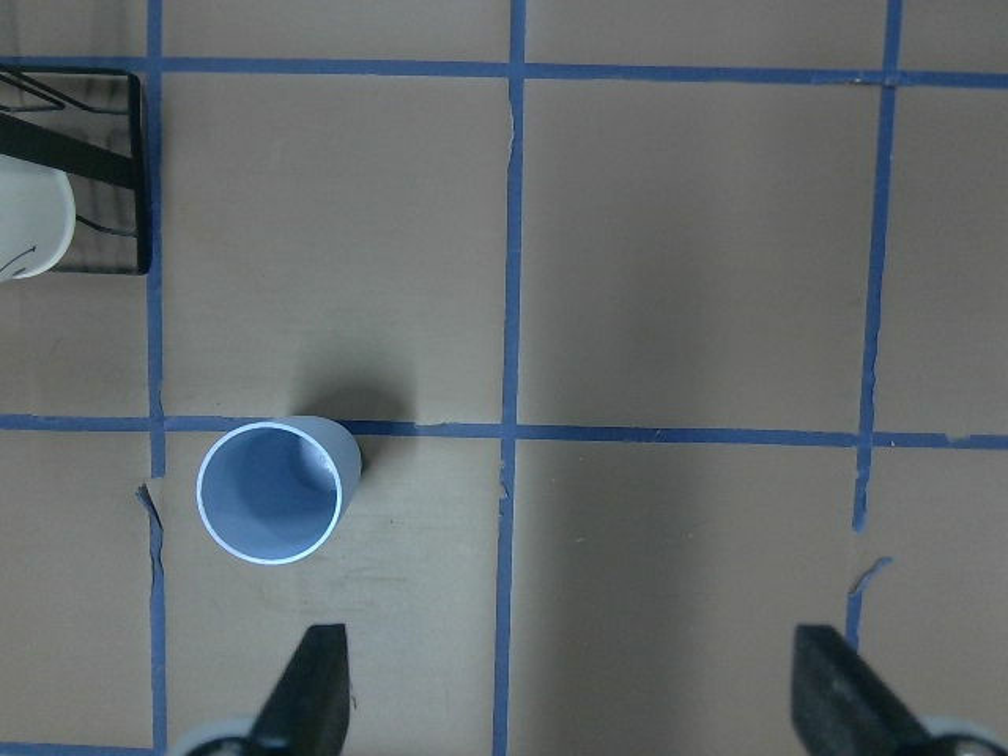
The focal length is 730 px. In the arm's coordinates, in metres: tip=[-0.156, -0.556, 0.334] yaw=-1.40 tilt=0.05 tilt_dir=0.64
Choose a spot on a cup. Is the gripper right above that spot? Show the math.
Cup: at (277, 481)
Where the gripper would land: (537, 433)
Offset right in the picture ≈ -0.170 m
Offset up in the picture ≈ -0.026 m
Picture right, in the arm's axes = (cos(yaw), sin(yaw)) = (cos(-1.40), sin(-1.40)) = (0.170, -0.985)
Picture up, in the arm's axes = (-sin(yaw), cos(yaw)) = (0.985, 0.170)
Move = offset right * picture right + offset up * picture up = -0.170 * (0.170, -0.985) + (-0.026) * (0.985, 0.170) = (-0.055, 0.163) m
Target = tip + move = (-0.156, -0.556) + (-0.055, 0.163) = (-0.211, -0.393) m
Distance to move = sqrt((-0.055)^2 + 0.163^2) = 0.172 m
Lined up (within 0.02 m)? 0.172 >= 0.02, so no
